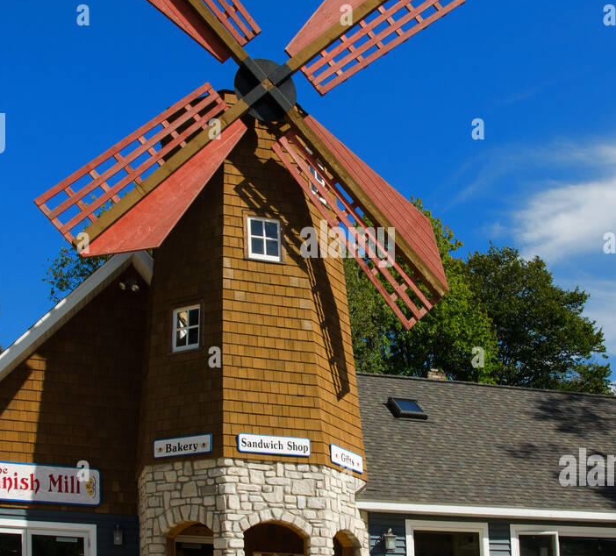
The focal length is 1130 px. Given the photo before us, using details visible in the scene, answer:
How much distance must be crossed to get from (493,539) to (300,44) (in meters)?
8.91

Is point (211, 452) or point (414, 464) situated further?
point (414, 464)

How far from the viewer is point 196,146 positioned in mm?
17411

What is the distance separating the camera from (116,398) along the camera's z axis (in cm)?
1829

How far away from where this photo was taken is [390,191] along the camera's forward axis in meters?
19.8

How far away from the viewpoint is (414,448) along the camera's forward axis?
20349 mm

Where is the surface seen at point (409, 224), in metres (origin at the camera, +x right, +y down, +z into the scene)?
(1.72, -0.90, 19.19)

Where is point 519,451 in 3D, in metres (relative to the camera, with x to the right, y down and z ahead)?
(4.02, 3.29, 21.40)

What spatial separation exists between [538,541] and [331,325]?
17.5 feet

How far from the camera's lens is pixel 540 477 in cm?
2033

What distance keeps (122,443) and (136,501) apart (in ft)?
3.10

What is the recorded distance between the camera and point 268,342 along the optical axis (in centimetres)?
1709

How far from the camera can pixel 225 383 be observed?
16.5m

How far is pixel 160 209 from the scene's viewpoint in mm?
16623

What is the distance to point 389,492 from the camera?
18.3 meters

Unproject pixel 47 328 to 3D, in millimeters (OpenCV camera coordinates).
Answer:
(-4020, 781, 17693)

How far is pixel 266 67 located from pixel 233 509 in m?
7.11

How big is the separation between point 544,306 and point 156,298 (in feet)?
107

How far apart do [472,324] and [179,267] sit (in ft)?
89.9

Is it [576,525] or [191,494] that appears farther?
[576,525]

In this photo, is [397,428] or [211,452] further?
[397,428]
